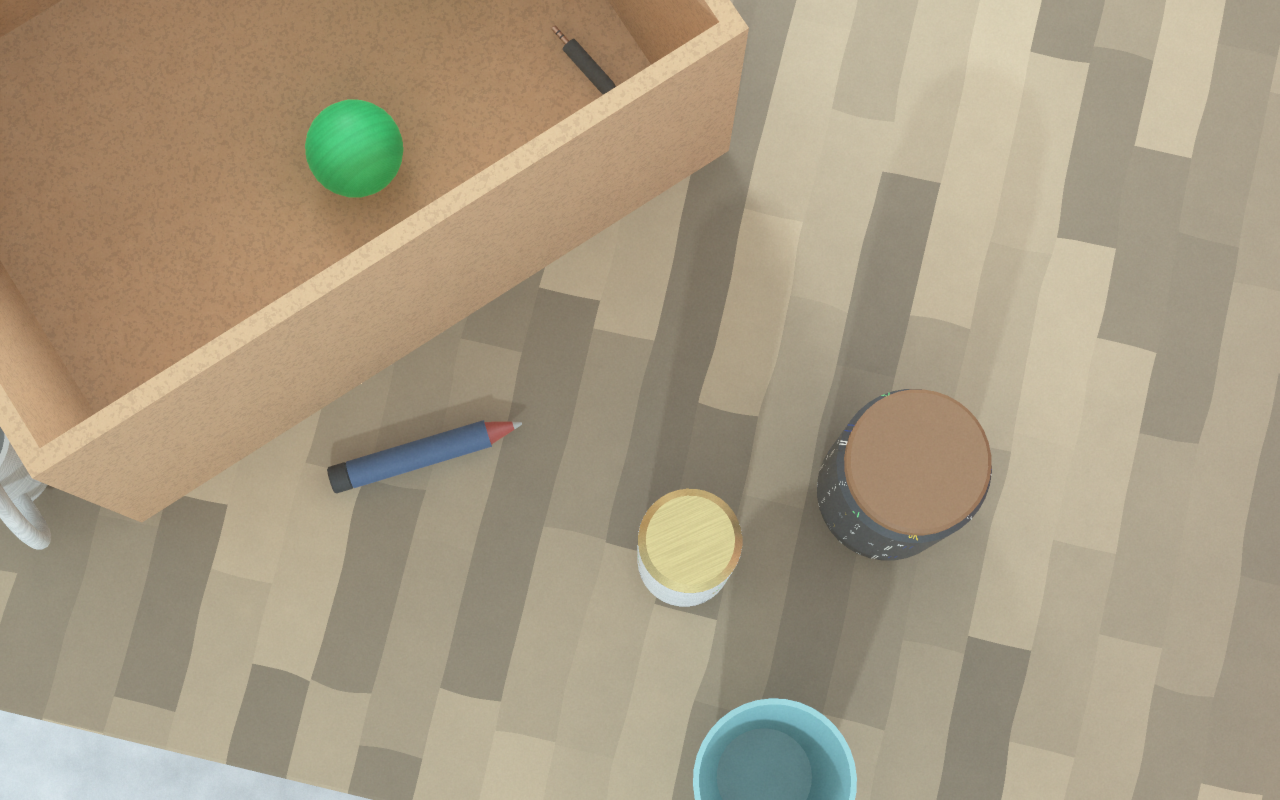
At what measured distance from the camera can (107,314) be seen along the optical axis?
1.212m

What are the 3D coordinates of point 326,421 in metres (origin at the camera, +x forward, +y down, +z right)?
(1.206, 0.012, -0.180)

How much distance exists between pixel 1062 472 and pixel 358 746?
42.8 cm

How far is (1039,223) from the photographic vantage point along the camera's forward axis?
4.016 feet

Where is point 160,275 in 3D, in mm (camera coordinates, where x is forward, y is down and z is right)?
(1215, -72, -277)

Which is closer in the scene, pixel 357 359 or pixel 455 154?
pixel 357 359

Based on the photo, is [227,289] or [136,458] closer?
[136,458]

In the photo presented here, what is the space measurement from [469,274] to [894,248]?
258mm

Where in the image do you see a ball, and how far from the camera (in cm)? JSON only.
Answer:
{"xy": [354, 148], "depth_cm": 117.1}

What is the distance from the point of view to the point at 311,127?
1.186 m

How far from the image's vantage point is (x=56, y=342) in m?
1.209

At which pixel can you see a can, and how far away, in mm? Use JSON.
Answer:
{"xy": [688, 546], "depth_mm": 1061}

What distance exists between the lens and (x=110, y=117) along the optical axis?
48.40 inches

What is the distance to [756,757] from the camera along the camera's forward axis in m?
1.173

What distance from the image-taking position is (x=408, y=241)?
3.269 feet

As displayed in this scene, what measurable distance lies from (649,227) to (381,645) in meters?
0.285

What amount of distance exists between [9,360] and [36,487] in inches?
6.17

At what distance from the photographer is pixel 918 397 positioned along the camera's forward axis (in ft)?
3.483

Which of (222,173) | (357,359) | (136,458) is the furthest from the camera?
(222,173)
